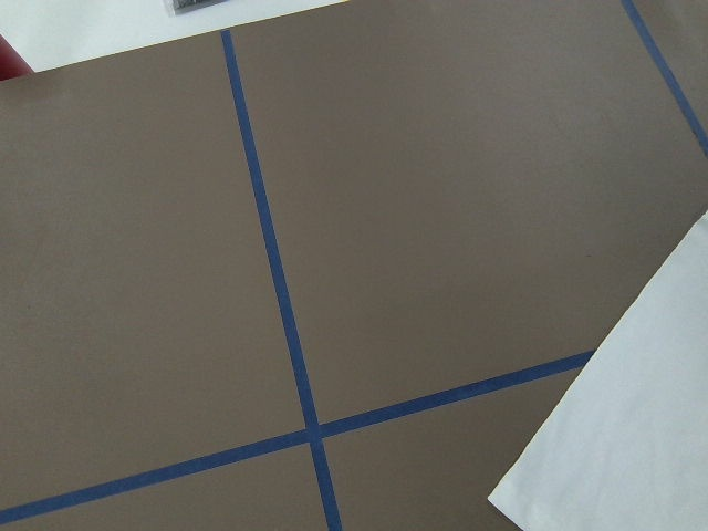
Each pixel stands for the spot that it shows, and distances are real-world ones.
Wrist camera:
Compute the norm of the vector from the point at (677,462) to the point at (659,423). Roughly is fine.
3cm

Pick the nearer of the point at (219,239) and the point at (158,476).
the point at (158,476)

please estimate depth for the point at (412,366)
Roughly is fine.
41cm

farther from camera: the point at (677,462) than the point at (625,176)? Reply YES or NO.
NO

